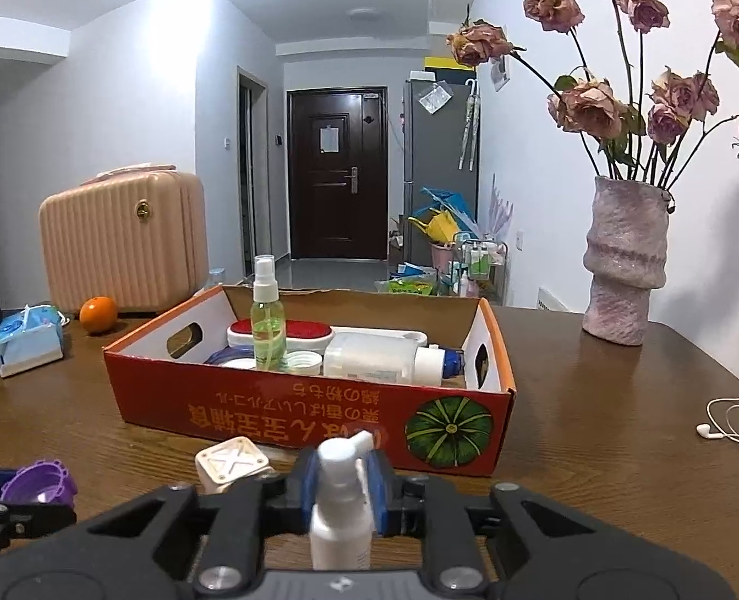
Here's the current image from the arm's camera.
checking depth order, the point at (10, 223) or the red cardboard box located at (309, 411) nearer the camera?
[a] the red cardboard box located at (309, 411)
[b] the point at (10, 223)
[a]
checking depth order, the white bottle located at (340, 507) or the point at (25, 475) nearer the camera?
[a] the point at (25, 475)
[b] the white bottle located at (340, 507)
[b]
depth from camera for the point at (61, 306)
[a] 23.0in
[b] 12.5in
[a]
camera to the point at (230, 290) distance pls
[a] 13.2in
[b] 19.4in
[b]
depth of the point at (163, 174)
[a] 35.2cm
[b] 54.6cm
[b]
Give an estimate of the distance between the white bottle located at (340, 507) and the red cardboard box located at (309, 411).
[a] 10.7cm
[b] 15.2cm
[b]
